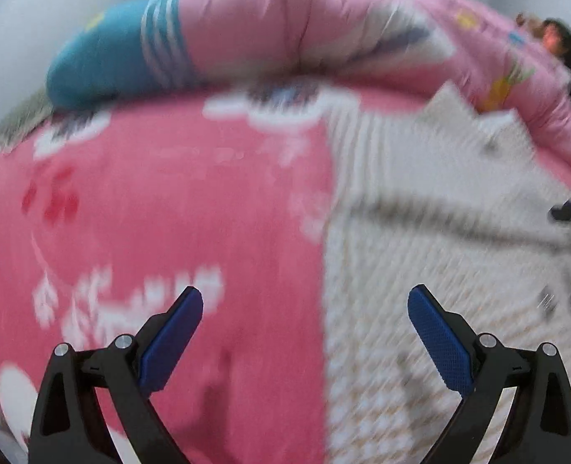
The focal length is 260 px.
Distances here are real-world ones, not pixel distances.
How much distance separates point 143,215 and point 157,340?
15.2 centimetres

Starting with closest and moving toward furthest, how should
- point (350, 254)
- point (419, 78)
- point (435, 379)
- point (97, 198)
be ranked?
point (435, 379), point (350, 254), point (97, 198), point (419, 78)

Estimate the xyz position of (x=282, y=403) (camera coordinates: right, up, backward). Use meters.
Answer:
(-0.003, -0.090, -0.112)

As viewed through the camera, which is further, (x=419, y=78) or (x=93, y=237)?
(x=419, y=78)

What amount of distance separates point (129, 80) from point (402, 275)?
55.4cm

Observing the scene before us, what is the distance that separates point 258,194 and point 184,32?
351 millimetres

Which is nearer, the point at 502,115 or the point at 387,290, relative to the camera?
the point at 387,290

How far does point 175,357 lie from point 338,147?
25.1 centimetres

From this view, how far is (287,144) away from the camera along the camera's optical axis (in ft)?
0.903

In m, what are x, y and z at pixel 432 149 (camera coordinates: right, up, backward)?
(0.175, 0.097, -0.257)

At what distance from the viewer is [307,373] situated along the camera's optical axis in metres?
0.122

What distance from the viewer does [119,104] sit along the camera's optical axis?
395mm

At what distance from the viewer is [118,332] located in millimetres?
129

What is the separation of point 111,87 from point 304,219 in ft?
1.700

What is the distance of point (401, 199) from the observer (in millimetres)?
187

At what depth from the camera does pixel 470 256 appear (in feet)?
0.512

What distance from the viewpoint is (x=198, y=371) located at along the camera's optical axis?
0.121m

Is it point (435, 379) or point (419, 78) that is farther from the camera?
point (419, 78)

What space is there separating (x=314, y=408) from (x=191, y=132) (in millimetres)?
324

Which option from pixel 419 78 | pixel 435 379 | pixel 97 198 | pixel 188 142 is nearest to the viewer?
pixel 435 379

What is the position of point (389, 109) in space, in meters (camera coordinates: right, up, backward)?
(0.168, 0.201, -0.360)

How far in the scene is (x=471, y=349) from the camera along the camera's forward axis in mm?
58

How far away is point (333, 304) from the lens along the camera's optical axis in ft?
0.476
